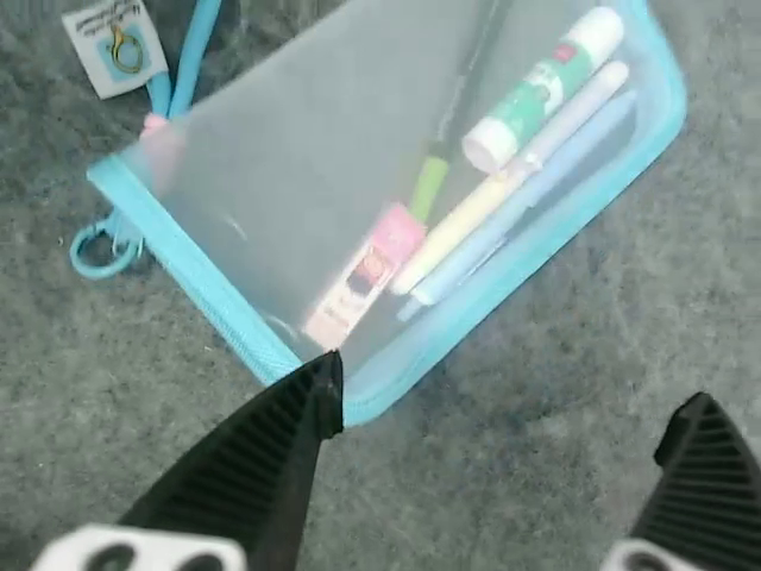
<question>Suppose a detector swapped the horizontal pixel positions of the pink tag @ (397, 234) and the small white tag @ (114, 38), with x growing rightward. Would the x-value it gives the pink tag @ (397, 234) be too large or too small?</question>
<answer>too small</answer>
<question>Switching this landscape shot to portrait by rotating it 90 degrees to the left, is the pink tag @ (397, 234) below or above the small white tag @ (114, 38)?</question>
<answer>above</answer>
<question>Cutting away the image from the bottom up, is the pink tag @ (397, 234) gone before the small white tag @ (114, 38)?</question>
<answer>yes</answer>
